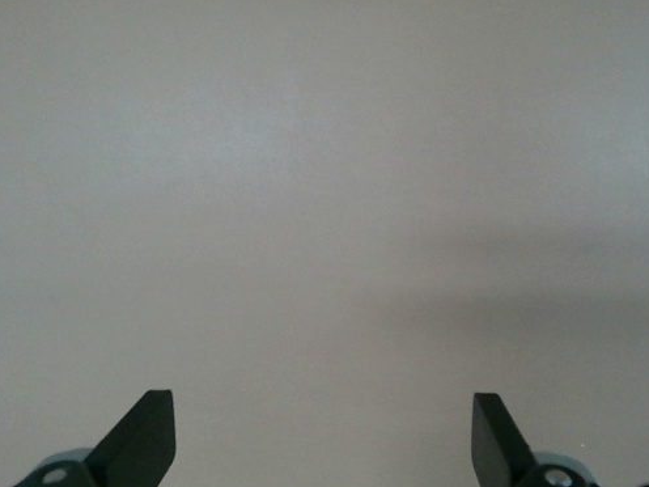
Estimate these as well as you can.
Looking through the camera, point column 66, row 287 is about 68cm away.
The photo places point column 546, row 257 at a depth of 61cm.
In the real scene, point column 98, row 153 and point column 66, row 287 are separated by 18cm, point to point.
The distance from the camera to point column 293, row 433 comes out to 67cm.
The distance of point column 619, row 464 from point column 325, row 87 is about 60cm.
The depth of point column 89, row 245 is 67cm.
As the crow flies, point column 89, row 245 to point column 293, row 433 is 36cm.
